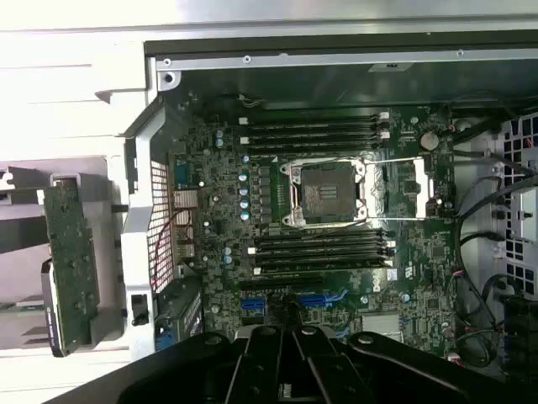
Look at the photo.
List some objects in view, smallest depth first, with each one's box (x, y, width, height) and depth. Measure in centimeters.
- black cable: [441, 89, 78, 30], 34.7 cm
- black cable: [453, 149, 84, 26], 35.1 cm
- black cable: [455, 329, 42, 39], 35.5 cm
- green motherboard: [170, 107, 285, 249], 35.9 cm
- black cable: [453, 111, 58, 34], 37.2 cm
- black cable: [460, 231, 45, 15], 37.7 cm

